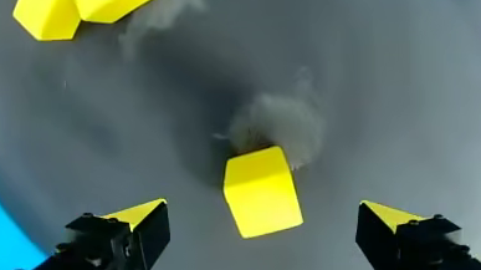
**Question:** Estimate depth: the lone yellow cube.
**Answer:** 107 mm

**Question:** For my lab report, what is the width of the lone yellow cube?
**Answer:** 30 mm

